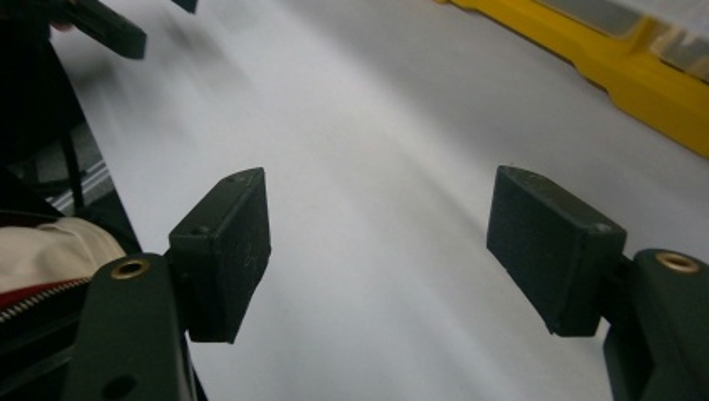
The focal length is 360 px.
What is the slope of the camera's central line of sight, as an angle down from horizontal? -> 61°.
